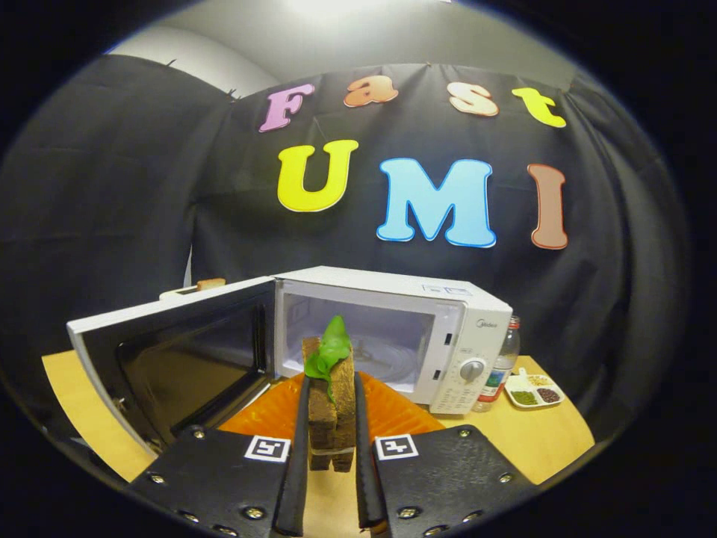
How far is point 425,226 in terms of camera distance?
671mm

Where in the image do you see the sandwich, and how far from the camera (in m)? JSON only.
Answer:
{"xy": [331, 396], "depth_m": 0.114}

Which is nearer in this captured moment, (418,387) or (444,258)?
(418,387)

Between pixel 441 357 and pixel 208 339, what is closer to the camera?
pixel 208 339

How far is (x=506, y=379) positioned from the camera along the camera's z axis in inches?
13.22

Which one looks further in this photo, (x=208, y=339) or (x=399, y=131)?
(x=399, y=131)

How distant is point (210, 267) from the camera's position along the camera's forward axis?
0.896 m

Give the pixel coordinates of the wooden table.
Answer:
(543, 441)

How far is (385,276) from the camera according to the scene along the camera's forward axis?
0.566m

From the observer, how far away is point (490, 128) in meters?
0.592

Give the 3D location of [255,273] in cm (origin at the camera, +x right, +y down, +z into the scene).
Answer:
(-37.8, 1.8, 84.1)

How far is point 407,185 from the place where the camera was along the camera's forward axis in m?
0.677

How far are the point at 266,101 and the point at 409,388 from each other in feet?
4.353

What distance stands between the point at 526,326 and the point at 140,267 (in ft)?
4.671

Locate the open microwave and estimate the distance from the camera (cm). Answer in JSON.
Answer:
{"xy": [446, 329], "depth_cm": 33.8}

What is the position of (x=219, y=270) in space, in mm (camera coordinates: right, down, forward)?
(-565, 1, 884)

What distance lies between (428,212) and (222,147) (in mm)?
955

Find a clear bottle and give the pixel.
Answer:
(504, 362)

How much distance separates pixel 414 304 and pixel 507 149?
2.229ft

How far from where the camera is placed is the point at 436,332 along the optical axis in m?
0.341

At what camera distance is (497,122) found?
582 mm
